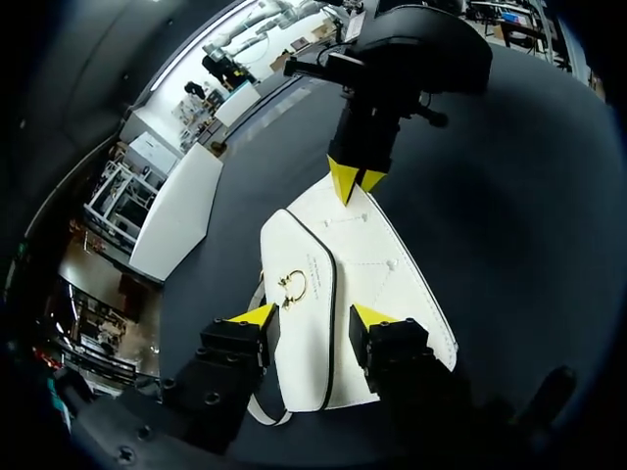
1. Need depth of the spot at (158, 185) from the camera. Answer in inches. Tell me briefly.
126.7 inches.
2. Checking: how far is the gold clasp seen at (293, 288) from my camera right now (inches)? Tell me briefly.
6.8 inches, roughly.
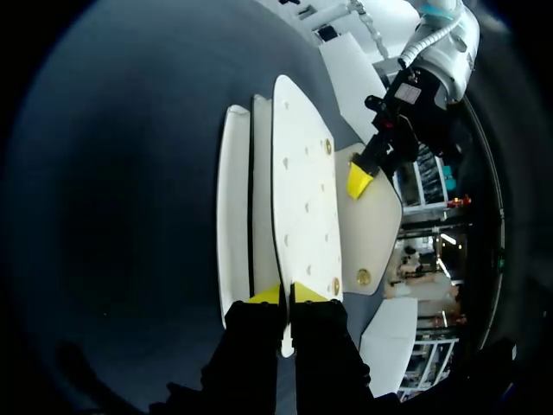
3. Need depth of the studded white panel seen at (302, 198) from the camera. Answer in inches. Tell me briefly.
5.1 inches.
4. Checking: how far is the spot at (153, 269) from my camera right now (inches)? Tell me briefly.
3.5 inches, roughly.
